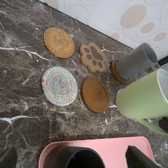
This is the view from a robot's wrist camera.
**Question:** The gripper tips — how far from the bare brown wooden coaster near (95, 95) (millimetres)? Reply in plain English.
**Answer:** It measures 271 millimetres.

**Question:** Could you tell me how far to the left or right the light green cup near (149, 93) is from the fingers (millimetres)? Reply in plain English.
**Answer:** For the light green cup near (149, 93): 143 millimetres right.

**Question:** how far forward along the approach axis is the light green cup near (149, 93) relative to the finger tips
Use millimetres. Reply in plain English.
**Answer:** 114 millimetres along the approach axis.

